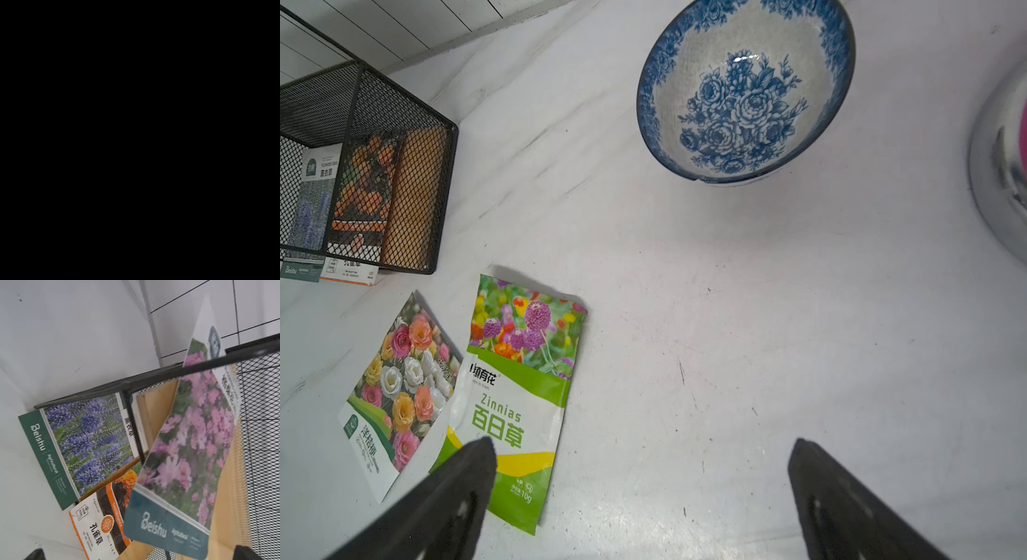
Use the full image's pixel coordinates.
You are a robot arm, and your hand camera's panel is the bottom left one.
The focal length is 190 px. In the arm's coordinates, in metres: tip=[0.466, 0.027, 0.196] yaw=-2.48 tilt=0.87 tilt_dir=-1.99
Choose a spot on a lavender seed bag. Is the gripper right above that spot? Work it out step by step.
Lavender seed bag: at (87, 443)
Spot straight below the gripper: (19, 481)
Error right in the image ≈ 0.087 m
Error up in the image ≈ 0.035 m
Image right, in the arm's axes = (cos(yaw), sin(yaw)) = (cos(-2.48), sin(-2.48)) = (-0.789, -0.614)
Image up, in the arm's axes = (-sin(yaw), cos(yaw)) = (0.614, -0.789)
Move = error right × image right + error up × image up = 0.087 × (-0.789, -0.614) + 0.035 × (0.614, -0.789) = (-0.047, -0.081) m
Goal = tip + move = (0.466, 0.027) + (-0.047, -0.081) = (0.419, -0.054) m
Distance to move = √((-0.047)² + (-0.081)²) = 0.094 m
Lined up (within 0.02 m)? 0.094 ≥ 0.02, so no
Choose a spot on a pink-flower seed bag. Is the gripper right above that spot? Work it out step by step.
Pink-flower seed bag: at (188, 458)
Spot straight below the gripper: (19, 481)
Error right in the image ≈ 0.061 m
Error up in the image ≈ 0.038 m
Image right, in the arm's axes = (cos(yaw), sin(yaw)) = (cos(-2.48), sin(-2.48)) = (-0.789, -0.614)
Image up, in the arm's axes = (-sin(yaw), cos(yaw)) = (0.614, -0.789)
Move = error right × image right + error up × image up = 0.061 × (-0.789, -0.614) + 0.038 × (0.614, -0.789) = (-0.025, -0.067) m
Goal = tip + move = (0.466, 0.027) + (-0.025, -0.067) = (0.441, -0.040) m
Distance to move = √((-0.025)² + (-0.067)²) = 0.072 m
Lined up (within 0.02 m)? 0.072 ≥ 0.02, so no
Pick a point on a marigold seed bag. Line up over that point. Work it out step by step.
Marigold seed bag: at (104, 526)
Spot straight below the gripper: (19, 481)
Error right in the image ≈ 0.107 m
Error up in the image ≈ -0.085 m
Image right, in the arm's axes = (cos(yaw), sin(yaw)) = (cos(-2.48), sin(-2.48)) = (-0.789, -0.614)
Image up, in the arm's axes = (-sin(yaw), cos(yaw)) = (0.614, -0.789)
Move = error right × image right + error up × image up = 0.107 × (-0.789, -0.614) + (-0.085) × (0.614, -0.789) = (-0.137, 0.001) m
Goal = tip + move = (0.466, 0.027) + (-0.137, 0.001) = (0.329, 0.028) m
Distance to move = √((-0.137)² + 0.001²) = 0.137 m
Lined up before the move (within 0.02 m)? 0.137 ≥ 0.02, so no
